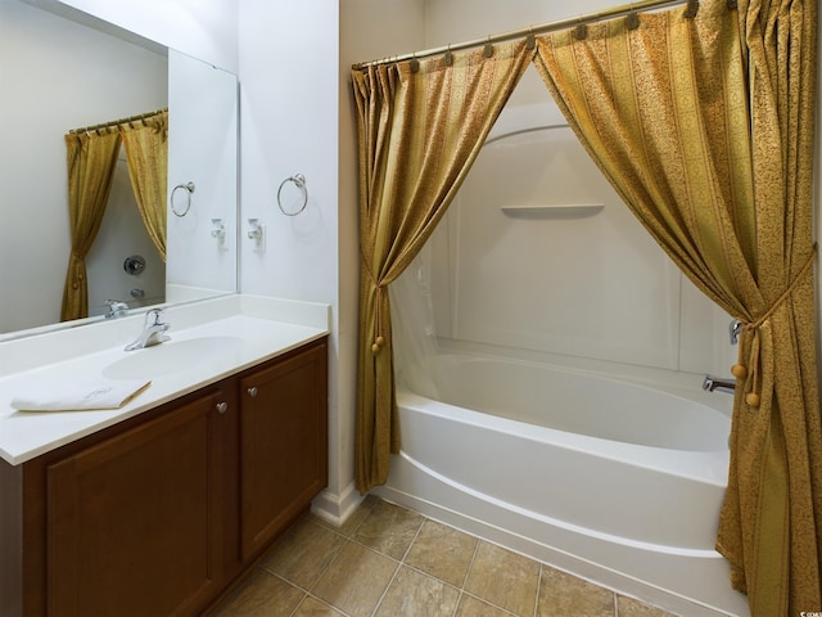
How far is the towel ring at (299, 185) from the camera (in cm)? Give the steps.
Endpoints: (292, 175), (292, 217)
Real size ≈ 18.4 cm
Apparent size = 217 - 175 = 42 px
Focal length ≈ 370 px
Distance from the camera = focal length · real size / apparent size = 370 · 18.4 / 42 = 162.1 cm
